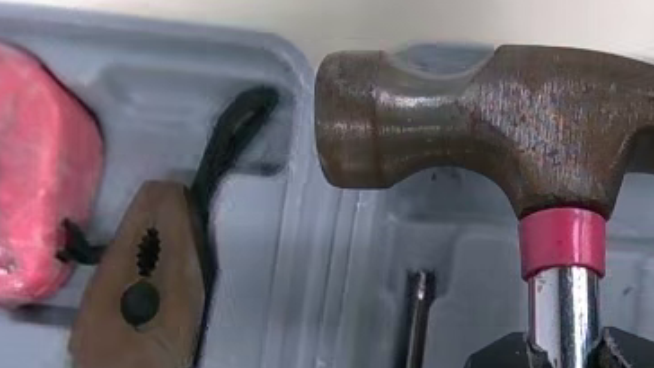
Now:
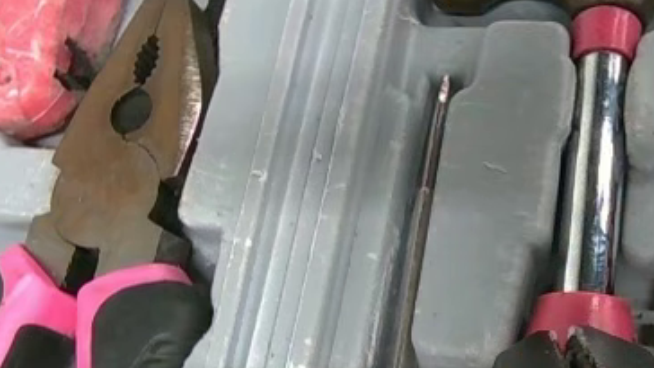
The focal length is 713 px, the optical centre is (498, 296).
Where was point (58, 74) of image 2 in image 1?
[57, 254]
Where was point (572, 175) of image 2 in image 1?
out of view
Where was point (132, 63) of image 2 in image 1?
[134, 255]
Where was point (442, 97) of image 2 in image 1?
[421, 295]
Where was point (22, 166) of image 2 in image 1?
[31, 343]
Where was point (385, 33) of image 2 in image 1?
[372, 242]
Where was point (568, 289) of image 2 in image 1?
out of view
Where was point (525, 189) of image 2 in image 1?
out of view
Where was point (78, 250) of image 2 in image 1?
out of view
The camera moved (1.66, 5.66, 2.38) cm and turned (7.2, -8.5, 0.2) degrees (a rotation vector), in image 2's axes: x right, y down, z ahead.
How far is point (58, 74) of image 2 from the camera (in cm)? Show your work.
Match in image 1: (57, 254)
Lens distortion: too large to triangulate
Depth by eye: about 14.2 cm
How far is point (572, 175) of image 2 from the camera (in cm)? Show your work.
Match in image 1: out of view, so can't triangulate
Depth by eye: about 12.0 cm
